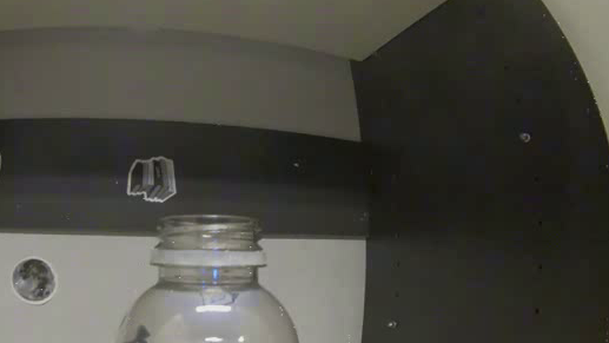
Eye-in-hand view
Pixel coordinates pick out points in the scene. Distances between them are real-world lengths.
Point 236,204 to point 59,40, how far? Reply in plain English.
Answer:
Point 59,40 lies at a distance from point 236,204 of about 9.7 inches.
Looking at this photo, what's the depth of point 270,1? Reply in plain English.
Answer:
The distance from the camera to point 270,1 is 12.2 inches.
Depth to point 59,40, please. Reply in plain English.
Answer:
The range from the camera to point 59,40 is 11.2 inches.
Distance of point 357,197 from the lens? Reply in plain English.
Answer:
The depth of point 357,197 is 15.2 inches.
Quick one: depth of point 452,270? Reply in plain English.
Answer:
The distance between the lens and point 452,270 is 10.5 inches.
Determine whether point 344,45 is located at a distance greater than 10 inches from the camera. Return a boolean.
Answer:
True
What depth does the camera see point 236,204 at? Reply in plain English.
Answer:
The depth of point 236,204 is 12.8 inches.
